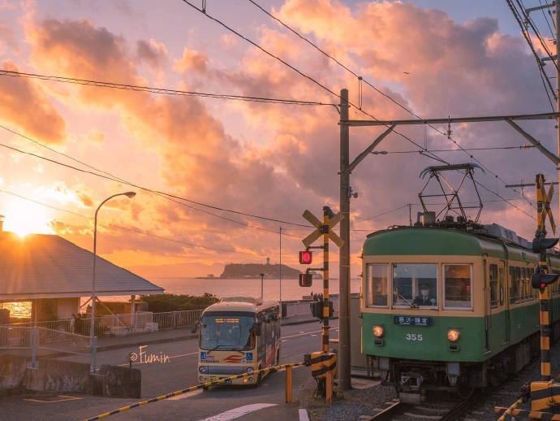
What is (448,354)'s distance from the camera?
43.1 ft

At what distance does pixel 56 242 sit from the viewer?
44875 mm

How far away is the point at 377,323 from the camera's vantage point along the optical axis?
13.9 meters

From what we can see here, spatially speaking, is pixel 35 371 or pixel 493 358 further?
pixel 35 371

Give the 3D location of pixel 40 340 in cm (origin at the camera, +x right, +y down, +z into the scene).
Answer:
(-873, 471, 2323)

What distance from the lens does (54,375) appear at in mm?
19500

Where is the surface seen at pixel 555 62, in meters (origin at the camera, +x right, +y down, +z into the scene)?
(10.67, -5.74, 24.72)

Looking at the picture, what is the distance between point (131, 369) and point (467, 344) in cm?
1131

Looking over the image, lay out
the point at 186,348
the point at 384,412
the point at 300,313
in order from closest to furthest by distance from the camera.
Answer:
1. the point at 384,412
2. the point at 186,348
3. the point at 300,313

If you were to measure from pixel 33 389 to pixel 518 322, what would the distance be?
14143 mm

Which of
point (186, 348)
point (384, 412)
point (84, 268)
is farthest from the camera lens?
point (84, 268)

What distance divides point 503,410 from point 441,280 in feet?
9.35

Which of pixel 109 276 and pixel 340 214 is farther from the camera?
pixel 109 276

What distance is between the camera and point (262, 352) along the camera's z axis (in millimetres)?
21984

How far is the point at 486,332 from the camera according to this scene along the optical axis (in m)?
13.4

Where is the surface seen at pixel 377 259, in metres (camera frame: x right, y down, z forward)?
(2.18, 1.09, 14.21)

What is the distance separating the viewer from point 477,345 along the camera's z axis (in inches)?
516

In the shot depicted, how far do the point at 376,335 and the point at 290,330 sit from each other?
31.5m

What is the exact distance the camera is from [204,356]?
20766 mm

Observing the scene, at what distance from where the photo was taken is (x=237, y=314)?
70.2ft

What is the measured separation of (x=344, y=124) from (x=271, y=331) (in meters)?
10.4

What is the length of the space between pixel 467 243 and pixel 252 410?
18.9 feet

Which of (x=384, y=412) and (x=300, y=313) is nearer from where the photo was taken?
(x=384, y=412)
